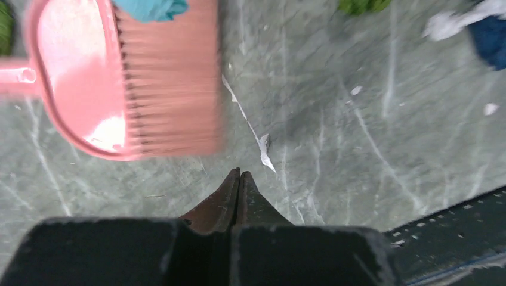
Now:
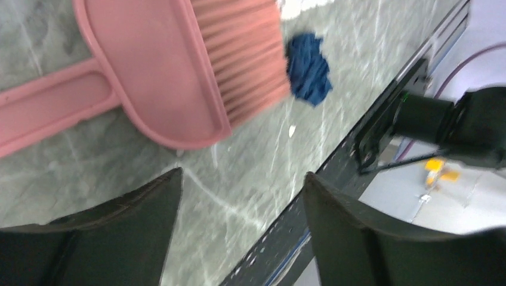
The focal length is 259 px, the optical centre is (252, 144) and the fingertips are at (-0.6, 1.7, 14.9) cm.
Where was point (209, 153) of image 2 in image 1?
[380, 101]
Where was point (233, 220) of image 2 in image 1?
[388, 182]
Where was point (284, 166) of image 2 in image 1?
[468, 149]
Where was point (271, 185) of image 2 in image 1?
[444, 164]
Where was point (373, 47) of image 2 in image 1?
out of view
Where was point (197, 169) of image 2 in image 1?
[365, 114]
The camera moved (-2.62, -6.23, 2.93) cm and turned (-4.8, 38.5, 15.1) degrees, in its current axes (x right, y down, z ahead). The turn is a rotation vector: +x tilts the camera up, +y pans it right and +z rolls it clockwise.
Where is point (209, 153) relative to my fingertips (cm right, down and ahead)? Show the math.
Match in image 1: (380, 101)
Lens distortion: small
Without the rotation = (380, 101) rotated by (4.8, -38.5, -15.1) degrees = (181, 74)
Parallax in y = 74 − 153 = -79 px
Pixels from centre = 74 − 144 = -70 px
Depth = (focal length × move down − pixels from centre × move ahead) ÷ parallax = (259 × (-6.23) − (-70) × 2.93) ÷ (-79) = (-1613.57 − (-205.1)) ÷ (-79) = -1408.47 ÷ (-79) = 17.8 cm
Right of the camera = (x − centre x) × depth ÷ focal length = (209 − 252) × 17.8 ÷ 259 = -3.0 cm
Down from the camera = (y − centre y) × depth ÷ focal length = (153 − 144) × 17.8 ÷ 259 = 0.6 cm
From the fingertips = (right, down, depth) − fingertips = (-3.0, 0.6, 17.8) − (-0.6, 1.7, 14.9) = (-2.4, -1.1, 2.9) cm
Between the fingers? no
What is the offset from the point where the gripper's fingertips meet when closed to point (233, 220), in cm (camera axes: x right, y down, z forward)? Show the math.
Match in image 1: (388, 182)
Lens distortion: small
Without the rotation = (388, 182) rotated by (4.8, -38.5, -15.1) degrees = (206, 146)
Parallax in y = 146 − 220 = -74 px
Pixels from centre = 146 − 144 = 2 px
Depth = (focal length × move down − pixels from centre × move ahead) ÷ parallax = (259 × (-6.23) − 2 × 2.93) ÷ (-74) = (-1613.57 − 5.86) ÷ (-74) = -1619.43 ÷ (-74) = 21.9 cm
Right of the camera = (x − centre x) × depth ÷ focal length = (233 − 252) × 21.9 ÷ 259 = -1.6 cm
Down from the camera = (y − centre y) × depth ÷ focal length = (220 − 144) × 21.9 ÷ 259 = 6.4 cm
From the fingertips = (right, down, depth) − fingertips = (-1.6, 6.4, 21.9) − (-0.6, 1.7, 14.9) = (-1.0, 4.7, 7.0) cm
Between the fingers? no
